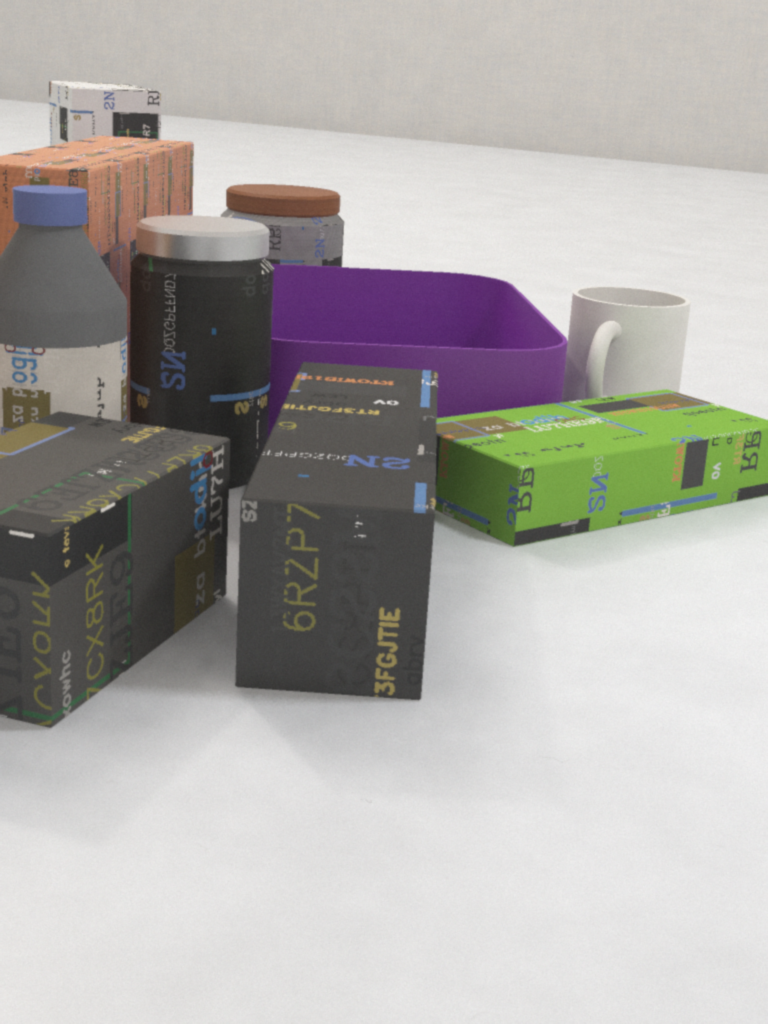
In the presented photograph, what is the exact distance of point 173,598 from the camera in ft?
1.701

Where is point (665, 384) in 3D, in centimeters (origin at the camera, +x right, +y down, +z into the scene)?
(16.7, -7.6, 83.5)

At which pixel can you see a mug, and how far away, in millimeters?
(624, 342), 821 millimeters

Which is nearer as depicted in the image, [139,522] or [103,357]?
[139,522]

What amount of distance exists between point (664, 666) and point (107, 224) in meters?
0.341

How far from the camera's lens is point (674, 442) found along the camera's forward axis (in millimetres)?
686

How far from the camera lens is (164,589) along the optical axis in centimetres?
51.0

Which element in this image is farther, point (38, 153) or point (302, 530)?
point (38, 153)

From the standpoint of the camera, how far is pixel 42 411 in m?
0.579

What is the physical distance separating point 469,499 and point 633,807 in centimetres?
25.8

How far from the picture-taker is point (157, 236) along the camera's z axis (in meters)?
0.654

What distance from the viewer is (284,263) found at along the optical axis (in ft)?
3.246

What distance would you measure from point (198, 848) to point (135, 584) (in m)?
0.125

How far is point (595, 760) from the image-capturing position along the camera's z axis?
1.481 ft

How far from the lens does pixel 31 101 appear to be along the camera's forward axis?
3941 millimetres

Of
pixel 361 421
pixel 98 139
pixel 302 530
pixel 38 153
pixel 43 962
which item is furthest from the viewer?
pixel 98 139

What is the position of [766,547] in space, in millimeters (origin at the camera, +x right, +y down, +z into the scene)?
(180, 17, 662)

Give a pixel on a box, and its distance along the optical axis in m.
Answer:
[340,536], 0.467 m

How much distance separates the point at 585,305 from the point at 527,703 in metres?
0.396
